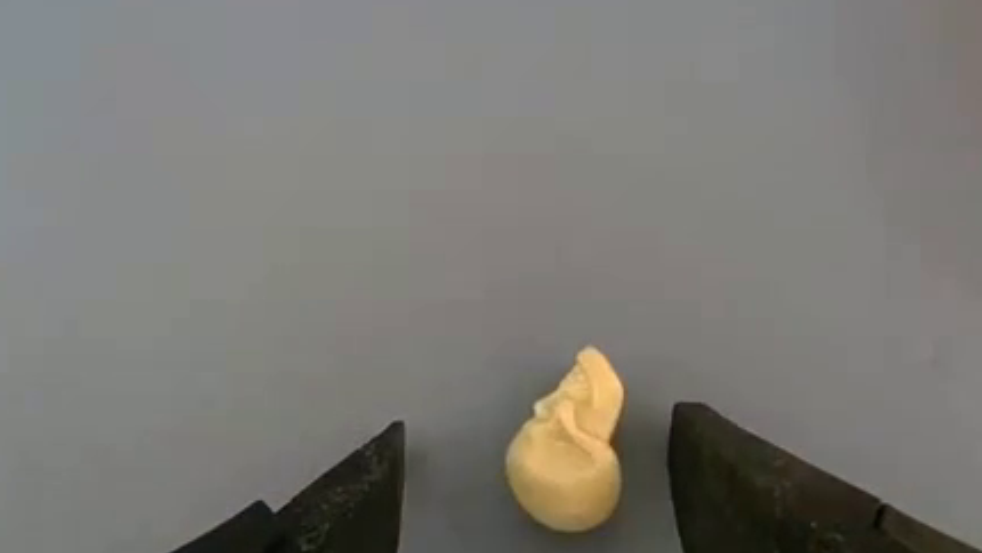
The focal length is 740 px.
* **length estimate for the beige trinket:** 0.8 inches
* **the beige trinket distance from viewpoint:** 3.8 inches
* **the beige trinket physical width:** 0.5 inches
